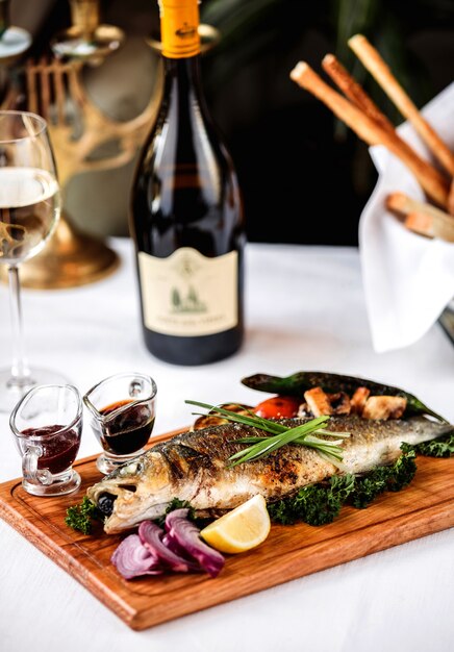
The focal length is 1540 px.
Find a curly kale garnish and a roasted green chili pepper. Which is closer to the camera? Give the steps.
Curly kale garnish: at (343, 493), depth: about 96.9 cm
Roasted green chili pepper: at (331, 387), depth: about 106.8 cm
Compare the depths: 96.9 < 106.8
Closer: curly kale garnish
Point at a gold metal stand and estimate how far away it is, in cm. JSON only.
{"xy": [69, 260], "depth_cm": 132.9}
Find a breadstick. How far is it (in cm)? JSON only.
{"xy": [372, 132], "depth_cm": 116.0}
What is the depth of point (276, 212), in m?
1.495
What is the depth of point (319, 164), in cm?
145.0
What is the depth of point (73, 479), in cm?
99.7
